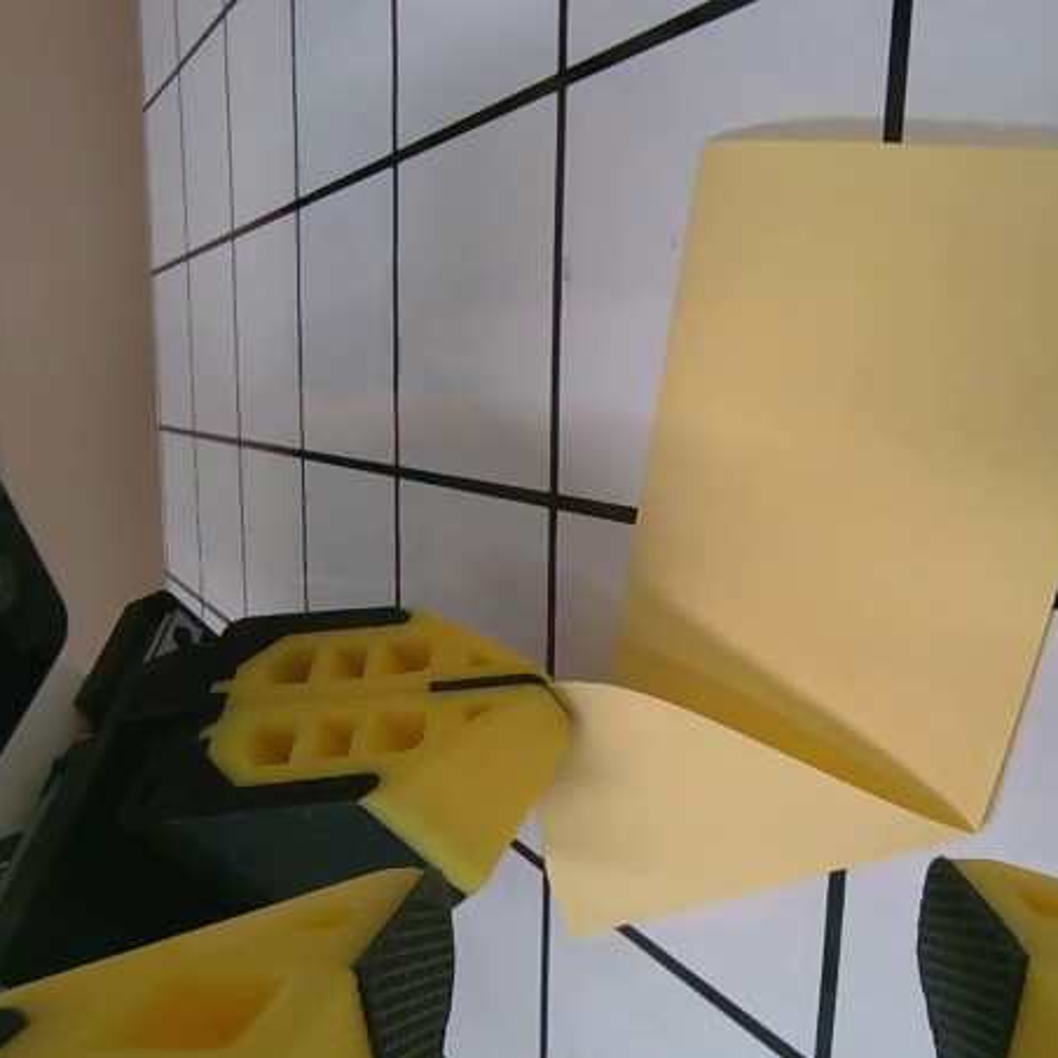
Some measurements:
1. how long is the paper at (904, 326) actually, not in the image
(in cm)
about 13.5 centimetres
